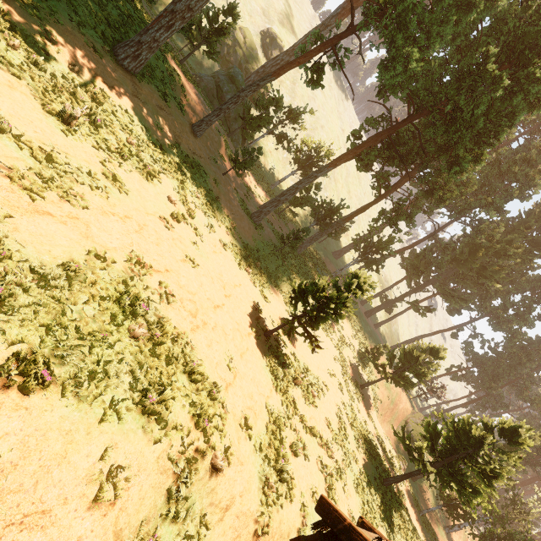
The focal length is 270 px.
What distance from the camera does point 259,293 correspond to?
1762 centimetres

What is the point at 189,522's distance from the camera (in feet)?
19.5

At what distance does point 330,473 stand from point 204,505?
845 cm

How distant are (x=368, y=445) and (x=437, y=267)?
26.4 meters

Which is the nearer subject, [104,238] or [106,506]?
[106,506]

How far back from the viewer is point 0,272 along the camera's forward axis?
14.5 feet

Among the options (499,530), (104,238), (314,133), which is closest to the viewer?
(104,238)

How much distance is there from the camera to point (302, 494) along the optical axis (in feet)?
32.0

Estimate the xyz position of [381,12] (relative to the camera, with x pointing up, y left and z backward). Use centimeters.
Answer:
(1539, -663, -1612)

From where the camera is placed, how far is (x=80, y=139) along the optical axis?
8828mm

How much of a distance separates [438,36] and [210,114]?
46.0 ft

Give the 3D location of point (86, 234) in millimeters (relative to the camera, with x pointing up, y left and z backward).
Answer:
(893, 4572, -6727)

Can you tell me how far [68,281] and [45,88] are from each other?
7455mm

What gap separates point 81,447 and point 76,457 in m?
0.13

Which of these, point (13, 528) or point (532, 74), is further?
point (532, 74)

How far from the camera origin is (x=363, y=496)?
14062 millimetres

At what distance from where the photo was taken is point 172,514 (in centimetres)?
538

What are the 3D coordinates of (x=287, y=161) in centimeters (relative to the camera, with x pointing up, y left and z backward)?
(1798, -285, -4444)

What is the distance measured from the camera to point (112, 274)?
6641mm

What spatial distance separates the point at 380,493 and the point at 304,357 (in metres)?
8.91

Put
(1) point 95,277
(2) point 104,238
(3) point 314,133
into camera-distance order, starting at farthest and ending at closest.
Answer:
(3) point 314,133 → (2) point 104,238 → (1) point 95,277

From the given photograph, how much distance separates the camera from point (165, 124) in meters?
15.2
